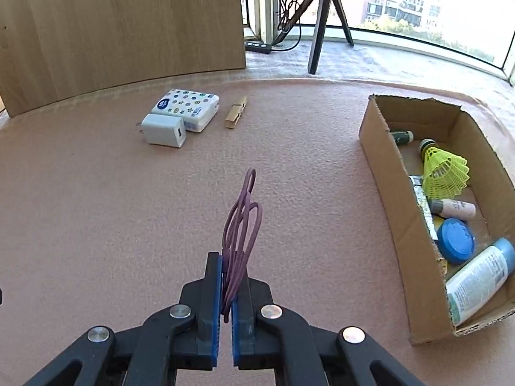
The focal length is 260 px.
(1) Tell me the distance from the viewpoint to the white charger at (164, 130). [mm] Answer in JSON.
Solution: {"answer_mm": 295}
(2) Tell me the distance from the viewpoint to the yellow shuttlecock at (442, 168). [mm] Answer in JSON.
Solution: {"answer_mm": 209}
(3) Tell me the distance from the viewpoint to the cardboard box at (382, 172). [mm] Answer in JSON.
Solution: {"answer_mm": 237}
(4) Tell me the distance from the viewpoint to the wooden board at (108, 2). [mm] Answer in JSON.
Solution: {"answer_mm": 322}
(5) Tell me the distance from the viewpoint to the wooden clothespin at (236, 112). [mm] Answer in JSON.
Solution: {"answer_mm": 329}
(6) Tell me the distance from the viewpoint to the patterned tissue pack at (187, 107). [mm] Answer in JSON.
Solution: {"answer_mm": 315}
